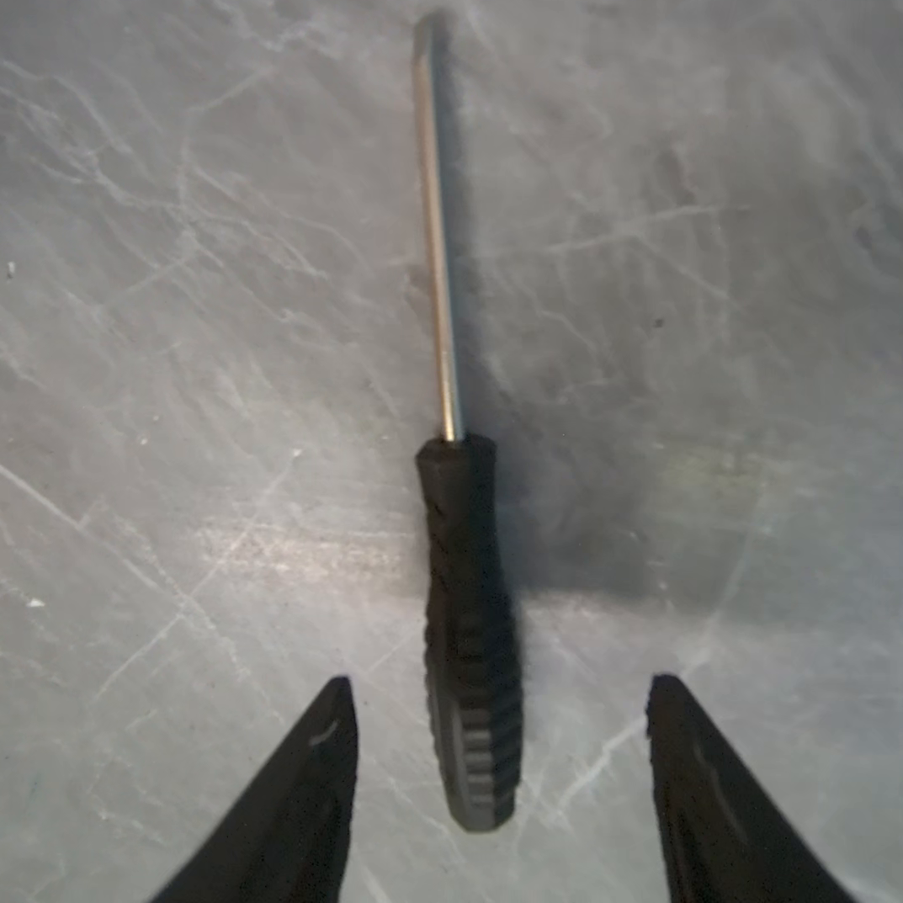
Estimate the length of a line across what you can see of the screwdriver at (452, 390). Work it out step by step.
True size ≈ 14.7 cm
Edge pixels: (426, 16), (484, 831)
Apparent size = √((484 − 426)² + (831 − 16)²) = 817 px
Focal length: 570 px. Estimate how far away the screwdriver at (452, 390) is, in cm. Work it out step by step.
Depth = focal length × true size ÷ apparent size = 570 × 14.7 ÷ 817 = 10.3 cm
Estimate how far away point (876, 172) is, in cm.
10.3
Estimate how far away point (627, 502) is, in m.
0.116
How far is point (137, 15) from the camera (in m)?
0.104
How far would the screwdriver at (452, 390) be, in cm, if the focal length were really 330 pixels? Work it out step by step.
Depth = focal length × true size ÷ apparent size = 330 × 14.7 ÷ 817 = 5.9 cm
